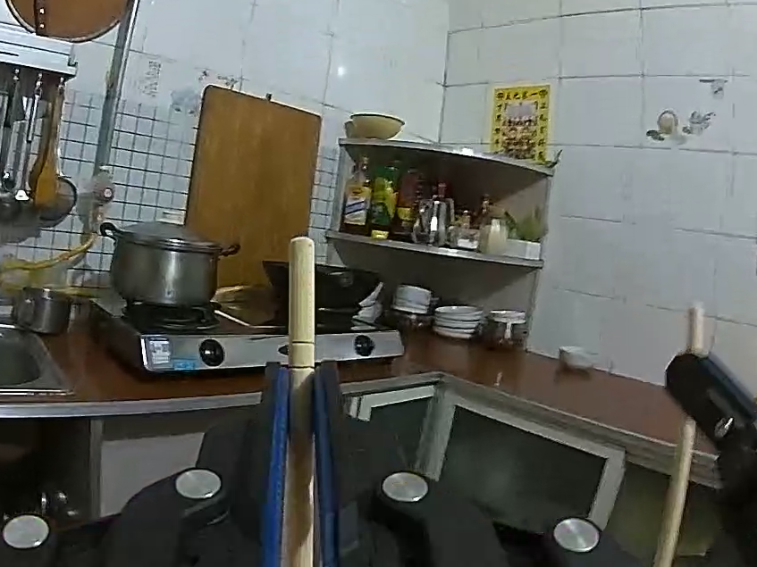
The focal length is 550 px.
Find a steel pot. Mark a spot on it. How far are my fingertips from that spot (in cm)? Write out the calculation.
Where the fingertips would meet: pixel (298, 388), depth ≈ 13.1 cm
Steel pot: pixel (167, 265), depth ≈ 113.8 cm
Ahead = object depth − fingertip depth = 113.8 − 13.1 = 100.7 cm
Right of the fingertips ≈ -27.6 cm
Down from the fingertips ≈ 0.9 cm
Distance = √(ahead² + right² + down²) = √(100.7² + (-27.6)² + 0.9²) = 104.4 cm
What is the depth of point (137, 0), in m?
1.36
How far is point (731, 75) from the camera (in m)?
1.26
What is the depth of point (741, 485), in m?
0.09
